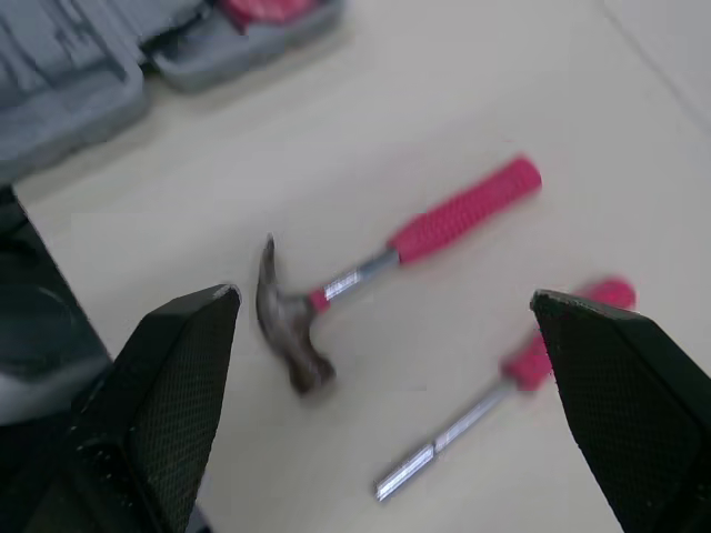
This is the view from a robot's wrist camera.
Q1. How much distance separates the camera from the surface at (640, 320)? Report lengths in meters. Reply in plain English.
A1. In camera coordinates, the surface at (640, 320) has a depth of 0.073 meters.

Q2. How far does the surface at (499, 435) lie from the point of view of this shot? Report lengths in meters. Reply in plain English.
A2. The camera sees the surface at (499, 435) at a depth of 0.211 meters.

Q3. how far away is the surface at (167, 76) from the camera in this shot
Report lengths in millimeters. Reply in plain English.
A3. The distance between the lens and the surface at (167, 76) is 217 millimeters.

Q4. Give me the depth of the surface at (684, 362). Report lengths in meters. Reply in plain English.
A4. The surface at (684, 362) has a depth from the camera of 0.065 meters.

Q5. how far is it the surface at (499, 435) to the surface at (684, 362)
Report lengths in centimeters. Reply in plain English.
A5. distance from the surface at (499, 435) to the surface at (684, 362) is roughly 16.2 centimeters

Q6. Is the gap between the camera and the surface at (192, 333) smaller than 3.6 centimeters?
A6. No.

